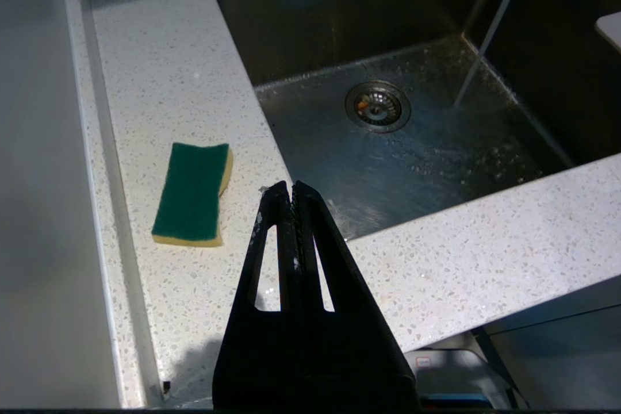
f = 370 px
Please work out how wide the green-and-yellow sponge is. [inches] Digits only.
2.3
